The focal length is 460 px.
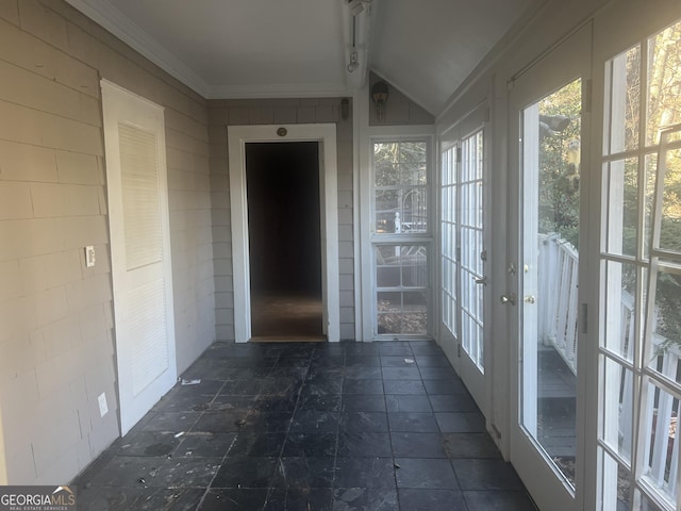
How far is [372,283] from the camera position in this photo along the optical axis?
4695mm

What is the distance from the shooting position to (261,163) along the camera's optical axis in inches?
305

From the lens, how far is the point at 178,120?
12.6 feet

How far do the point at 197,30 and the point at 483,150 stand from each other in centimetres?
209

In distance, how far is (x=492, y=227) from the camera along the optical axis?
8.73 ft

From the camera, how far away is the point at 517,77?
7.29 feet

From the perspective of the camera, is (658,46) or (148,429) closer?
(658,46)

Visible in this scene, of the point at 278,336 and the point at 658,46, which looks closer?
the point at 658,46

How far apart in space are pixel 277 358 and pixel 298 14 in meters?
2.84

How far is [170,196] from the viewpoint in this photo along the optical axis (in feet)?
12.0

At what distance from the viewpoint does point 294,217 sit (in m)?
7.87

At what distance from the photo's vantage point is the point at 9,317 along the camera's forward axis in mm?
1926

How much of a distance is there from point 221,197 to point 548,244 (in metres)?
3.43

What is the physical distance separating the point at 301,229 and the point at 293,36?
4717 millimetres

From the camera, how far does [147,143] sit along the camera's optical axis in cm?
326

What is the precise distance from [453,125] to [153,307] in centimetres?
269

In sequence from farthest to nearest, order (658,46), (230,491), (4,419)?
(230,491), (4,419), (658,46)

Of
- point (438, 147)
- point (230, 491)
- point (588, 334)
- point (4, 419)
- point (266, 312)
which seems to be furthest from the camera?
point (266, 312)

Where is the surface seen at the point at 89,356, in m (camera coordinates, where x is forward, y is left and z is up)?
(2.51, 1.38, -0.55)

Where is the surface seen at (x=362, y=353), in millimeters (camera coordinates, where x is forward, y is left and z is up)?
(4316, -207, -933)

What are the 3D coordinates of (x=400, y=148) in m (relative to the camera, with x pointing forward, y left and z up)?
(4.60, -0.61, 1.08)

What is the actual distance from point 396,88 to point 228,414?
130 inches
